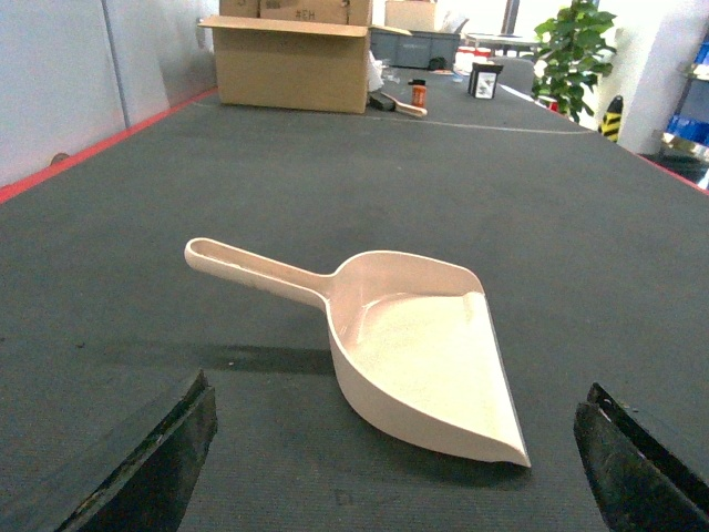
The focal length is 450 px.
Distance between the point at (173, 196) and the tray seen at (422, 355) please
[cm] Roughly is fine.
I'd say 53cm.
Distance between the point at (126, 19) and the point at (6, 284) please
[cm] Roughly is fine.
I'd say 88cm.
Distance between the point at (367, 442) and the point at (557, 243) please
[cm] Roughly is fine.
I'd say 48cm.
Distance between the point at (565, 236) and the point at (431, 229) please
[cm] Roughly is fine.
I'd say 22cm.
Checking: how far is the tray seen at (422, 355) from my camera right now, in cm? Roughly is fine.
42cm from the camera.
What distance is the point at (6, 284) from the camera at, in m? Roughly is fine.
0.49m, roughly.
